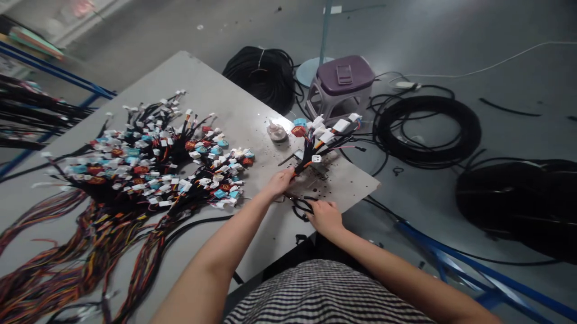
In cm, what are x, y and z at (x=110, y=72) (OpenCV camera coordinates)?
(-177.7, -125.4, 146.8)

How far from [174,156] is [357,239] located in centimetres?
67.3

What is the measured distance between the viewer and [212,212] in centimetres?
52.7

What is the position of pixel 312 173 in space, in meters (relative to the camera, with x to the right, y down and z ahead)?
(0.106, 0.048, 0.495)

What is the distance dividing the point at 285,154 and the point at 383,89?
55.12 inches

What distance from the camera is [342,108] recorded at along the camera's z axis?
1.382m

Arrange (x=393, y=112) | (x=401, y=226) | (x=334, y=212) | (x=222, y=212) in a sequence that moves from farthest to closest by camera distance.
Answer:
(x=393, y=112)
(x=401, y=226)
(x=222, y=212)
(x=334, y=212)

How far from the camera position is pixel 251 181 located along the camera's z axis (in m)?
0.524

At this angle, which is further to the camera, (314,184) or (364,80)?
(364,80)

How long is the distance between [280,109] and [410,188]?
1.374 meters

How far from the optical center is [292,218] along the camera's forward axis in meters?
0.476

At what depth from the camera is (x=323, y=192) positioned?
478 millimetres

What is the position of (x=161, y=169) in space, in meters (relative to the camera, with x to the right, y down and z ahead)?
(-0.456, 0.033, 0.540)

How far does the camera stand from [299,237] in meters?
0.463

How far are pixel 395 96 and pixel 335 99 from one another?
0.735m

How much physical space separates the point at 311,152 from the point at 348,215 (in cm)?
115.4

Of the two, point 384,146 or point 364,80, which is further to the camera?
point 384,146

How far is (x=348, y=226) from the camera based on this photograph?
121.5 cm

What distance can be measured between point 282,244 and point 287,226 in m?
0.074

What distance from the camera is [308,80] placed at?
1412 millimetres

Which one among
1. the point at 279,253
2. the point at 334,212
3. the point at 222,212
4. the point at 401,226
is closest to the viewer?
the point at 334,212

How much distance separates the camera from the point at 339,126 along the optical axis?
0.874ft

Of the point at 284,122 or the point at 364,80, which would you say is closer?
the point at 284,122
